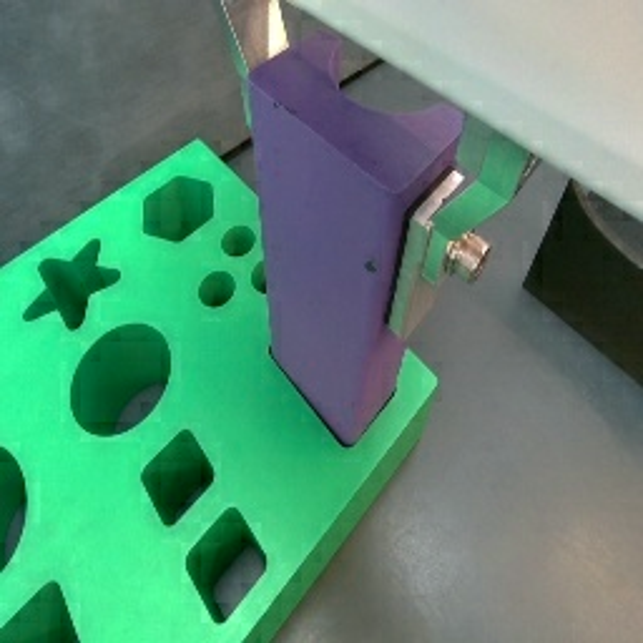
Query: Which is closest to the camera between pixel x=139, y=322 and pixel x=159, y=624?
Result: pixel x=159, y=624
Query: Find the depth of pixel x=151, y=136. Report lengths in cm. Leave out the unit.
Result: 33.2
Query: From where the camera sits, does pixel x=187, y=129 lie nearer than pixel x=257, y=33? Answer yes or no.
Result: No
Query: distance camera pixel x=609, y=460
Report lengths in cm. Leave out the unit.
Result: 22.9
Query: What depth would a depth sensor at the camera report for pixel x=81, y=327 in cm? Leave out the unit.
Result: 22.2
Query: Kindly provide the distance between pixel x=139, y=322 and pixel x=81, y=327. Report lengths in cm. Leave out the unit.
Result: 3.3
